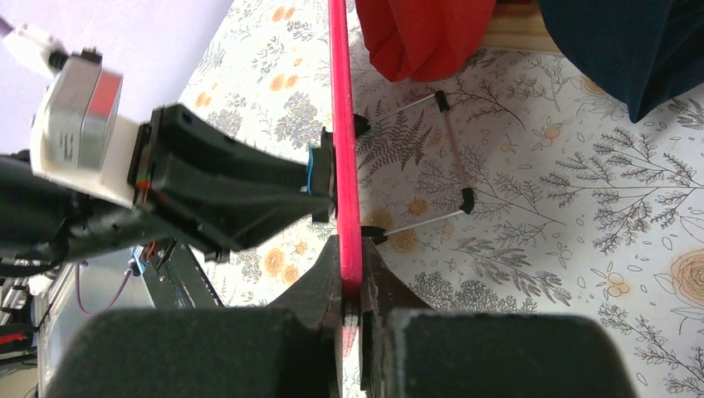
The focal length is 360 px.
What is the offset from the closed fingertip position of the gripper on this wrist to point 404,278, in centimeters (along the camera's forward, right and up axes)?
(22.4, 5.2, -6.0)

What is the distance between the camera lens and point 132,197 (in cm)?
20.9

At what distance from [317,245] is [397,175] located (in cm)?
13.6

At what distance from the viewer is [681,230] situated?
0.254m

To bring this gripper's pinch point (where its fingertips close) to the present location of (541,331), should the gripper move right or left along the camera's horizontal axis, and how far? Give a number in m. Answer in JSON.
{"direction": "right", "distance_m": 0.018}

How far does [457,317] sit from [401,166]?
390 mm

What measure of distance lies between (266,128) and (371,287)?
1.830ft

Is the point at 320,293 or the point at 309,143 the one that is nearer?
the point at 320,293

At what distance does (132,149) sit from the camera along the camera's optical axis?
21.8cm

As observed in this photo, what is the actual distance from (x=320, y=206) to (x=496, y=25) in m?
0.287

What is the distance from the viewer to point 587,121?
1.021 ft

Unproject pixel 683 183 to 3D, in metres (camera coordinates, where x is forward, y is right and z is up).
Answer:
(0.260, 0.240, 0.015)

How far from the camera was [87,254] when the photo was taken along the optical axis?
10.27 inches

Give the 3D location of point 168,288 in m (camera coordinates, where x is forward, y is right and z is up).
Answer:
(0.640, -0.335, -0.153)

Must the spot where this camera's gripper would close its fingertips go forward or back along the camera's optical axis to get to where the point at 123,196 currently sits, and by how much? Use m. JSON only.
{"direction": "forward", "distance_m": 0.053}

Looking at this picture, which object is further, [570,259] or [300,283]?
[570,259]

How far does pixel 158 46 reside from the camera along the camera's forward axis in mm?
848

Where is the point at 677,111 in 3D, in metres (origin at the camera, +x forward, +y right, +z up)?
(0.275, 0.249, 0.071)

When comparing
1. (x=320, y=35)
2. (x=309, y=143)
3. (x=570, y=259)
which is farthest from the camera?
(x=320, y=35)

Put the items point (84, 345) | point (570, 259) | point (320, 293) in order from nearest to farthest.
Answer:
point (84, 345)
point (320, 293)
point (570, 259)

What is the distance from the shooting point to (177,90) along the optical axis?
0.917 meters

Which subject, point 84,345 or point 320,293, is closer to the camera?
point 84,345

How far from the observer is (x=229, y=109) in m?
0.709

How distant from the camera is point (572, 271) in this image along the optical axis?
0.286 m

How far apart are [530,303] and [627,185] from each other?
12.1cm

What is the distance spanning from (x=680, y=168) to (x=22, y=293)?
149.3 cm

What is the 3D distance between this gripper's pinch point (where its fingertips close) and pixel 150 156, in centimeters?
14.5
